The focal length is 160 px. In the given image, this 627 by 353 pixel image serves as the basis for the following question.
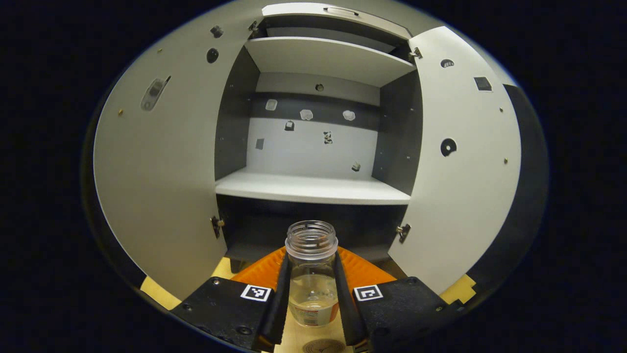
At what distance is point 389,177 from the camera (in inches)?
18.12

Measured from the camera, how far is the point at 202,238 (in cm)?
21.4

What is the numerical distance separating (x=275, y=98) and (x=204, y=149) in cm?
37.3

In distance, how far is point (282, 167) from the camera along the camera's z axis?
55.6 cm

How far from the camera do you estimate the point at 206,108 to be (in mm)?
198

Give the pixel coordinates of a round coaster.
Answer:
(323, 347)

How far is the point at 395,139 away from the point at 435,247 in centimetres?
37.0

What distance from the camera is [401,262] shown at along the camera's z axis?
11.21 inches

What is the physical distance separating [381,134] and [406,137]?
165 mm

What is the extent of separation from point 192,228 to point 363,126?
60.6 centimetres

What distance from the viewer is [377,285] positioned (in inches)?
2.58

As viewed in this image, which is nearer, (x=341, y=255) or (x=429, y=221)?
(x=341, y=255)

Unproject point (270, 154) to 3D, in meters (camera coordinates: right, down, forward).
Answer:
(-0.150, -0.098, 0.537)

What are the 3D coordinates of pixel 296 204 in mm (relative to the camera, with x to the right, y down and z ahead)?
(-63, 110, 585)

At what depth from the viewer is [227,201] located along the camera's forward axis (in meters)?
0.352

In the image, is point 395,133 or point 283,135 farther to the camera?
point 283,135

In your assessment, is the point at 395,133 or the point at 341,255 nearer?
the point at 341,255

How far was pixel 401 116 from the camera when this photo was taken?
387 mm
